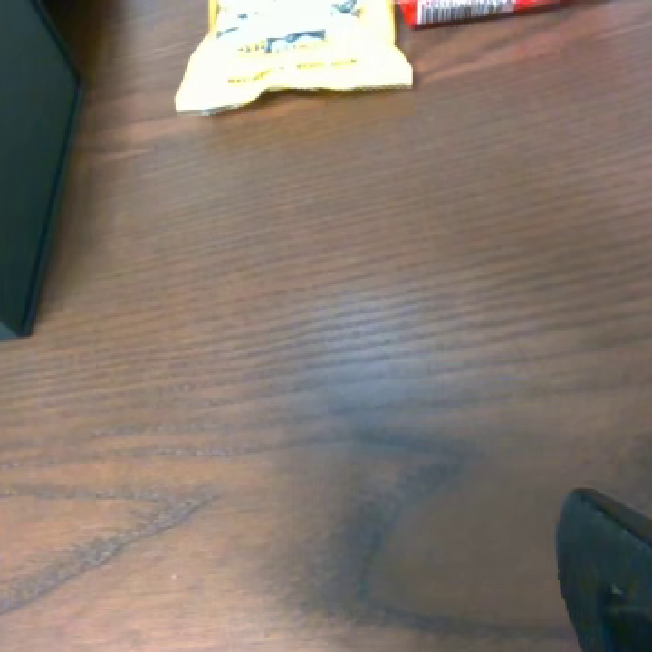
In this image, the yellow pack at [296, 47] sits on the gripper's right.
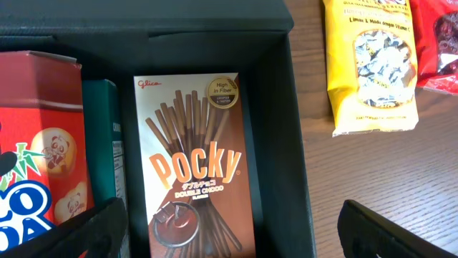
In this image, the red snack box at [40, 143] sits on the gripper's left.
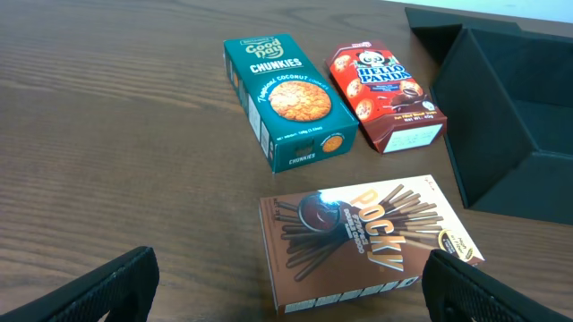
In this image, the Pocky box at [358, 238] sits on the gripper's right.
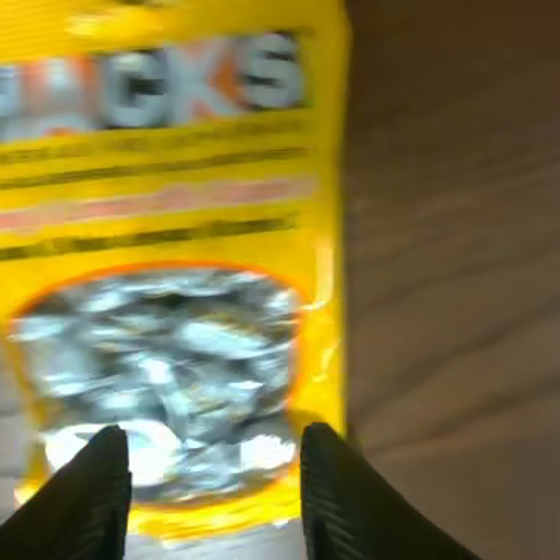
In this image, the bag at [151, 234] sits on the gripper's left.
